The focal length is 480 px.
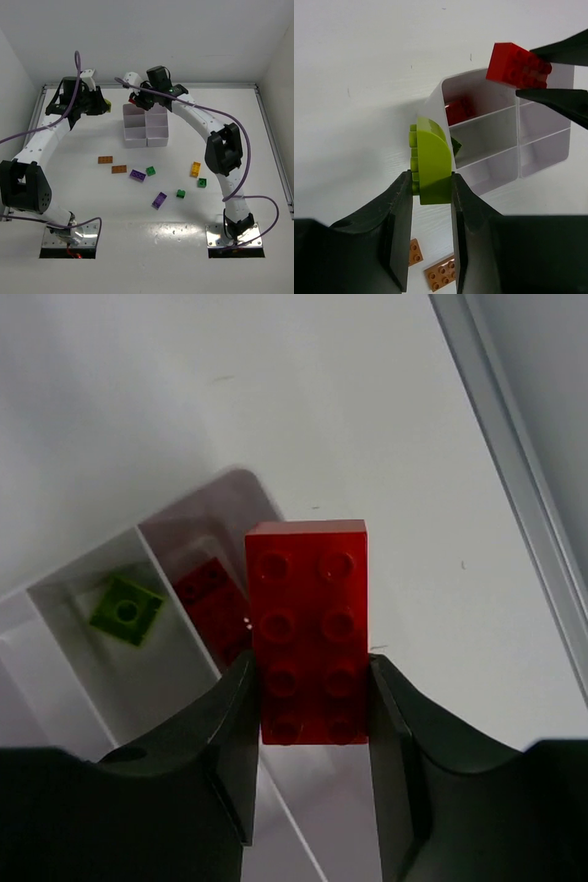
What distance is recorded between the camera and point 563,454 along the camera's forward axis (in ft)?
1.233

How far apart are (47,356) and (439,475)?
266mm

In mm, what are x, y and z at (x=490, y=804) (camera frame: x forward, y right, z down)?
(46, 19, 21)

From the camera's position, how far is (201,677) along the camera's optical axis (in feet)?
0.982

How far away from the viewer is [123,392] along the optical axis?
301 millimetres

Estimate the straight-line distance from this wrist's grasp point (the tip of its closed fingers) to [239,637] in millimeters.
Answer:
144

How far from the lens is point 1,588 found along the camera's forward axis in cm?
27.9

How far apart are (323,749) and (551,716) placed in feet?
0.630

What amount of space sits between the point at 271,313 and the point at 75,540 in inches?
7.80

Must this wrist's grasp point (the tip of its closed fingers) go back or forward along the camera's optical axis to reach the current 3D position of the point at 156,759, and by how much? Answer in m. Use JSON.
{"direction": "back", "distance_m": 0.078}

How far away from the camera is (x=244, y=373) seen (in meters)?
0.321

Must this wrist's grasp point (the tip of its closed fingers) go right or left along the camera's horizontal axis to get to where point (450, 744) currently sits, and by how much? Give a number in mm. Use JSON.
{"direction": "right", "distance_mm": 19}

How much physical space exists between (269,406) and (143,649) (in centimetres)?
17.7

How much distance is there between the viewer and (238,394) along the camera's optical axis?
319mm

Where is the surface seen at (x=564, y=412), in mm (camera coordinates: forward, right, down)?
(362, 210, -137)

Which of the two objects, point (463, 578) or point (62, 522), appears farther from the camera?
point (463, 578)

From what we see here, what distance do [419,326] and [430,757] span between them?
0.372 m

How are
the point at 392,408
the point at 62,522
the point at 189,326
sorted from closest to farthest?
the point at 62,522, the point at 189,326, the point at 392,408

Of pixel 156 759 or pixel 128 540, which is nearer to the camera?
pixel 156 759

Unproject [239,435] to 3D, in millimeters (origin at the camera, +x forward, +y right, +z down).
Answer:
(318, -35, -99)

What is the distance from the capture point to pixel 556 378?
35.7 centimetres

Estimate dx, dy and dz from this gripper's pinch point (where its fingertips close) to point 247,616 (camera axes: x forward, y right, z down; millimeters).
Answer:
(139, -33, -6)

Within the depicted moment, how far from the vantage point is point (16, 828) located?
0.109 ft

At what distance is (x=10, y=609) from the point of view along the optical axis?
0.238 meters

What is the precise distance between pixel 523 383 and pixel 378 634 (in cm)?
24.0

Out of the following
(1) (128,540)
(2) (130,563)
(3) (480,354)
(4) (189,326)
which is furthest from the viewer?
(3) (480,354)
